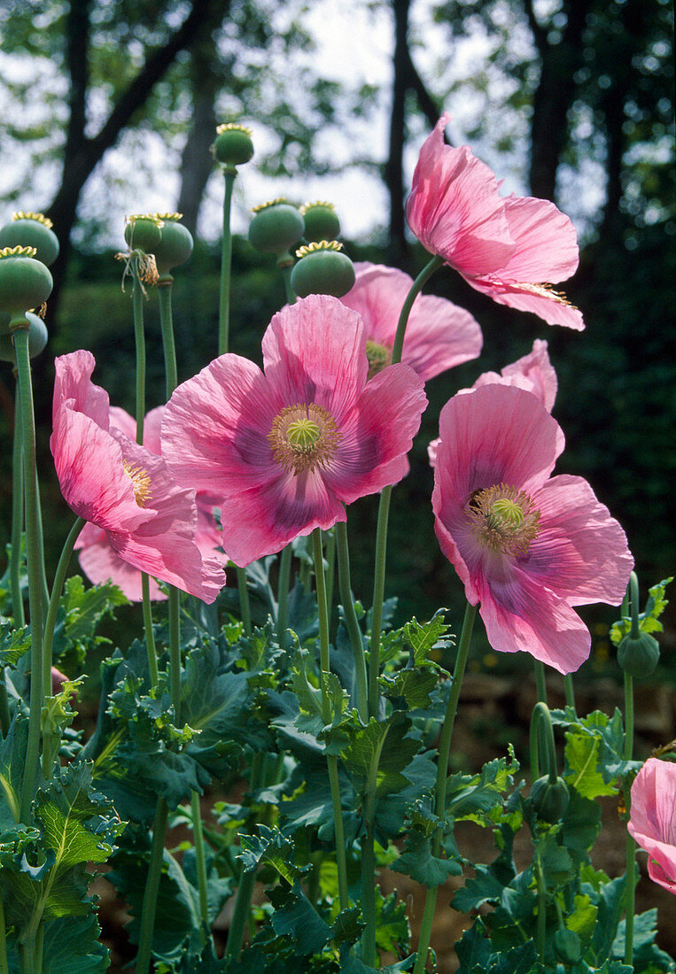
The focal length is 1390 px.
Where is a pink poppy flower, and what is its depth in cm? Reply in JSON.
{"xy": [522, 527], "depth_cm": 53.7}
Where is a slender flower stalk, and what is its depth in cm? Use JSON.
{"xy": [33, 561], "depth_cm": 47.5}
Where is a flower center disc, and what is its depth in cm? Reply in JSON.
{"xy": [503, 519], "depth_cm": 53.0}
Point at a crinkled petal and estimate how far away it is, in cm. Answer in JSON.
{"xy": [459, 206], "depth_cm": 53.0}
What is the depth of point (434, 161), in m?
0.531
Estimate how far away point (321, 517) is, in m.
0.499
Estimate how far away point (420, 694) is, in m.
0.510
